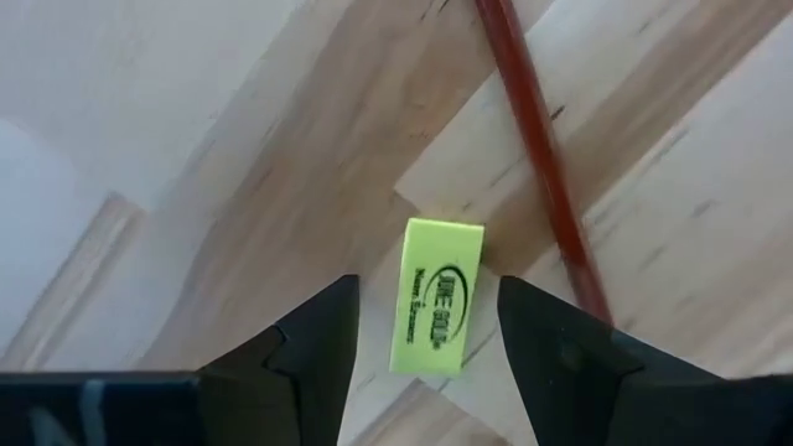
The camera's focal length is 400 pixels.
1. If the image were displayed upside down on a monitor, which of the red-brown pencil located at x=538, y=161 or the yellow-green eraser located at x=436, y=297 would a viewer see further up the screen?
the yellow-green eraser
2. Measuring sideways from the red-brown pencil located at x=538, y=161, which edge of the frame, right or left, could a ruler reach only in the longest distance?
left
